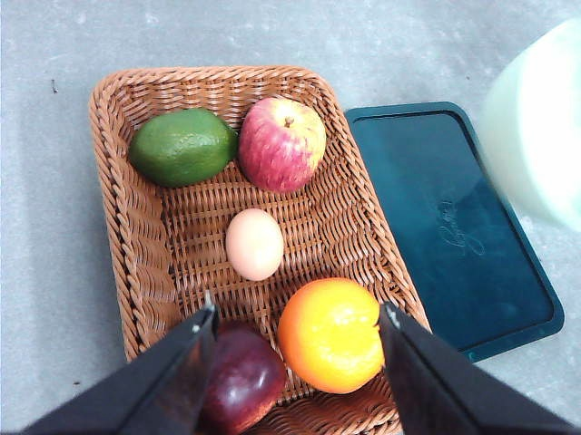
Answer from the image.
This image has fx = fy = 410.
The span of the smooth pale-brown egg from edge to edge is 1.7 in.
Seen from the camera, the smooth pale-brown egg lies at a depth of 12.0 in.
